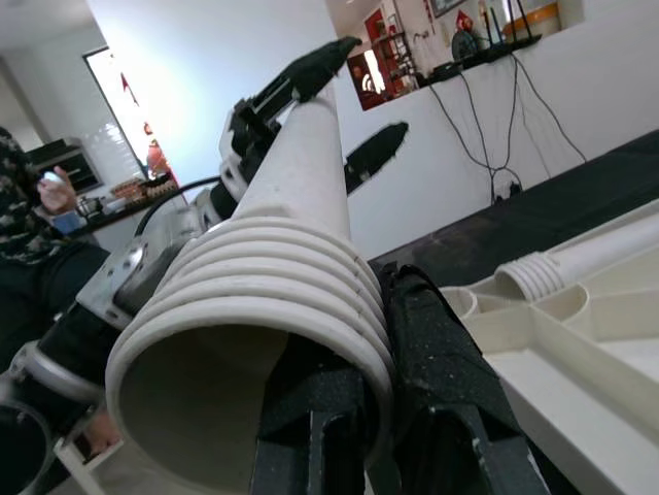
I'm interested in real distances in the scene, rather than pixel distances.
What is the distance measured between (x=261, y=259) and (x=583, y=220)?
494 mm

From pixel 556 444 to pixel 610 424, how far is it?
2.7cm

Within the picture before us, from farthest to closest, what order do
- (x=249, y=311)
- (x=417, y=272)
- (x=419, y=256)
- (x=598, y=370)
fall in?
(x=419, y=256) → (x=598, y=370) → (x=417, y=272) → (x=249, y=311)

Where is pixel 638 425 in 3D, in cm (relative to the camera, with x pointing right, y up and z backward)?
(14.8, -8.6, -20.0)

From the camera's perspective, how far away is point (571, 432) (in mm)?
207

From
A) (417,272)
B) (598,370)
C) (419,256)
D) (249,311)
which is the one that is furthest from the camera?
(419,256)

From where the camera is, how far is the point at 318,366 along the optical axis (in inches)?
2.40

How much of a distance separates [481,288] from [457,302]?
21 millimetres

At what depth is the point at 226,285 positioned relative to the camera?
63 millimetres

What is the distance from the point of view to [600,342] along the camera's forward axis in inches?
10.04

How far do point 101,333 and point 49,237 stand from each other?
1305 millimetres

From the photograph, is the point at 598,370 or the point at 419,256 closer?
the point at 598,370

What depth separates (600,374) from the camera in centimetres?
23.2

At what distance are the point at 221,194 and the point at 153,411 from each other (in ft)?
0.757

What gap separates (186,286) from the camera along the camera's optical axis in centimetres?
6.7

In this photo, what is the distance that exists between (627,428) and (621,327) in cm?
7.5

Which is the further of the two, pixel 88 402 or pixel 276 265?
pixel 88 402

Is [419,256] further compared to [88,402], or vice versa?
[419,256]

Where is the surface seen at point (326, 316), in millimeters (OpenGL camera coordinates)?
(0, -11, -62)

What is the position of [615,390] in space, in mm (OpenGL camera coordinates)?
(151, -77, -221)

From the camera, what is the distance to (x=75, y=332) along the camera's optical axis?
0.879 ft

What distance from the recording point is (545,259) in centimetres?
31.2

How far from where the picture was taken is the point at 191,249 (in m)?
0.081
